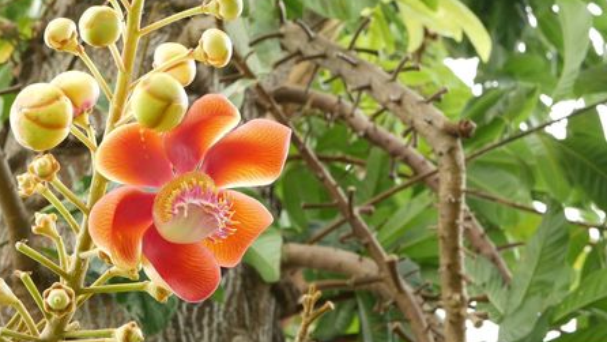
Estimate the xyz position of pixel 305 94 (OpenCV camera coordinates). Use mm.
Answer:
(4, -140, 1982)

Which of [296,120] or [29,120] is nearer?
[29,120]

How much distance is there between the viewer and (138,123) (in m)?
0.60

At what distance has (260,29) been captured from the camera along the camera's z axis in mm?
1866

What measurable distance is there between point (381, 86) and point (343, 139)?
54 centimetres

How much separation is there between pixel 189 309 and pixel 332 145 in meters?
0.74

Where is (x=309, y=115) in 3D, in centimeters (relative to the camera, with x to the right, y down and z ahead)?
(1, -11, 219)

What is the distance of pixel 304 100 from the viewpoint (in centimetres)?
200

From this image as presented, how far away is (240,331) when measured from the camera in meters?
1.62

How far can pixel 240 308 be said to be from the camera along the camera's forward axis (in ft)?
5.52

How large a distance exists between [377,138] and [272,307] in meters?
0.34

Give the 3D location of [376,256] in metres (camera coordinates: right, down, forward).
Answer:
(0.10, 0.12, 1.53)

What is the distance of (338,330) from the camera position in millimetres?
1845

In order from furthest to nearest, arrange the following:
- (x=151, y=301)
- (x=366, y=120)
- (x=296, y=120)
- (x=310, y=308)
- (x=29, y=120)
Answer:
(x=296, y=120) → (x=366, y=120) → (x=151, y=301) → (x=310, y=308) → (x=29, y=120)

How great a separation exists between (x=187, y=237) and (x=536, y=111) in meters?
2.09

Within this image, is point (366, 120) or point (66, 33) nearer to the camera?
point (66, 33)

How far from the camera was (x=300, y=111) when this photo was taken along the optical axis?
211cm

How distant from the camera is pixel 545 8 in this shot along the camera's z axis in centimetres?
280

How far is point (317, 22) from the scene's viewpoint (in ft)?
7.66

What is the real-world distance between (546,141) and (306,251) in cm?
43

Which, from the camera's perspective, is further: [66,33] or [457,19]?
[457,19]

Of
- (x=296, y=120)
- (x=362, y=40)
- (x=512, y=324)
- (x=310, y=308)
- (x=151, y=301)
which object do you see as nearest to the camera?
(x=310, y=308)

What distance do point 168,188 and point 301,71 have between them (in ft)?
5.33
